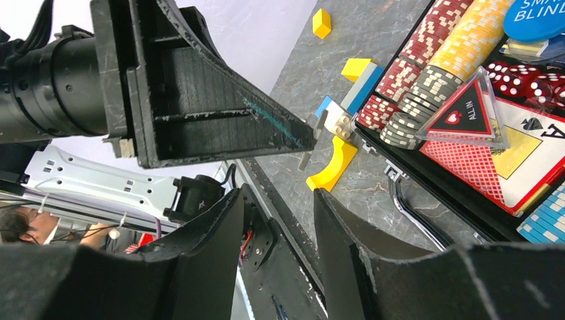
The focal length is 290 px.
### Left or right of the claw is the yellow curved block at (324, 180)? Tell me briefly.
Confirmed: right.

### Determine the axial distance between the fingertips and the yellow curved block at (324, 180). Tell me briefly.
13.8 cm ahead.

